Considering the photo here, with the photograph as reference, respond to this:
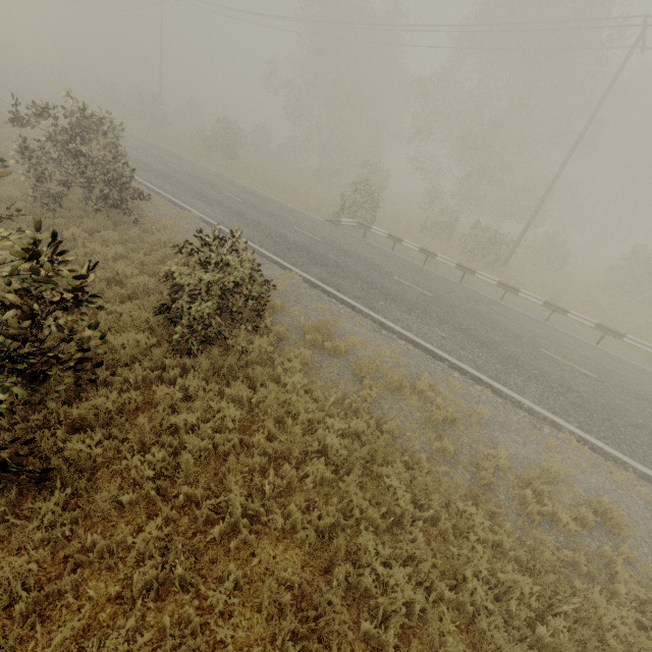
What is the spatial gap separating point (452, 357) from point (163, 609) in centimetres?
824

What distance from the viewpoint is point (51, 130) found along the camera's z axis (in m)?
9.95

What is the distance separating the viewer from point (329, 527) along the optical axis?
16.0ft

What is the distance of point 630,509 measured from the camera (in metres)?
6.37

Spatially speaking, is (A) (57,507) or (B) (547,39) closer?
(A) (57,507)

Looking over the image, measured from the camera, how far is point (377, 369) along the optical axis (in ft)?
26.9

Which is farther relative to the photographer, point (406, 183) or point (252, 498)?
point (406, 183)

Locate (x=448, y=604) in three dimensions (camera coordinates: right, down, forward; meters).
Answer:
(1.66, 3.76, 4.40)

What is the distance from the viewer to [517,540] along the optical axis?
537 cm

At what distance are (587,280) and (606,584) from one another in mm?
25017

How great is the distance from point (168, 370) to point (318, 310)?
481cm

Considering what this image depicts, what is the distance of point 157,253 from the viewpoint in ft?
34.5

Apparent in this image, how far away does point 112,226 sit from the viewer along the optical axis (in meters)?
11.0

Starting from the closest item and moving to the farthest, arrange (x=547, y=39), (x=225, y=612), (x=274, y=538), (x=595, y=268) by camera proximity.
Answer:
1. (x=225, y=612)
2. (x=274, y=538)
3. (x=547, y=39)
4. (x=595, y=268)

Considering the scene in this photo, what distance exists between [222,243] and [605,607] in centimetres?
869

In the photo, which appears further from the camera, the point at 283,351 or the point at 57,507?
the point at 283,351

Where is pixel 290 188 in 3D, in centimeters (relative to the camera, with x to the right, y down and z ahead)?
(-264, -1030, 2452)

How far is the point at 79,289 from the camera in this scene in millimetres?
3623

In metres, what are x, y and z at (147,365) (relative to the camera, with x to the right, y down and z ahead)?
(-3.40, 0.75, 6.21)

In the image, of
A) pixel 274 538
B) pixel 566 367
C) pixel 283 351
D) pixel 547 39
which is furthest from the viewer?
pixel 547 39
